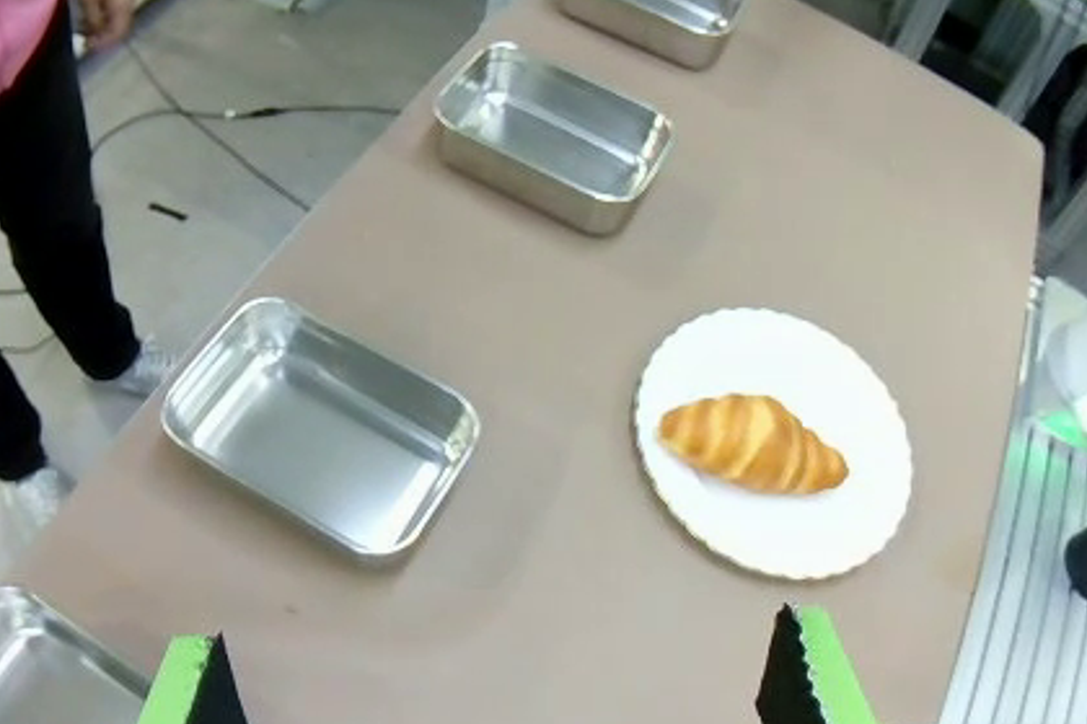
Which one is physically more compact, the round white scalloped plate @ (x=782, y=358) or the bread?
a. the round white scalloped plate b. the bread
b
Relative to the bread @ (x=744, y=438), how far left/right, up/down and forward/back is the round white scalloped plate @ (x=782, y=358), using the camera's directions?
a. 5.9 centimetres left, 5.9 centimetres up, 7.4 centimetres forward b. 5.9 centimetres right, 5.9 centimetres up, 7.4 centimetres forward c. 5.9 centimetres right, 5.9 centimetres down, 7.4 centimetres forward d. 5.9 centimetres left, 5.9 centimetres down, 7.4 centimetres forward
b
